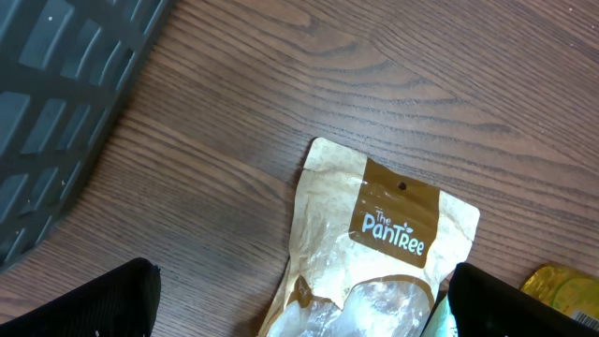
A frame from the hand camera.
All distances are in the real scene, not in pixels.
pixel (x=135, y=224) to pixel (x=247, y=38) dist ... 163 millimeters
pixel (x=419, y=69) to pixel (x=558, y=136) dist ... 136 millimeters
pixel (x=192, y=74) to pixel (x=75, y=160) dist ... 96 millimeters
pixel (x=247, y=38) vs pixel (x=75, y=160) nearer ... pixel (x=75, y=160)
estimated depth of pixel (x=495, y=159) ... 252 millimeters
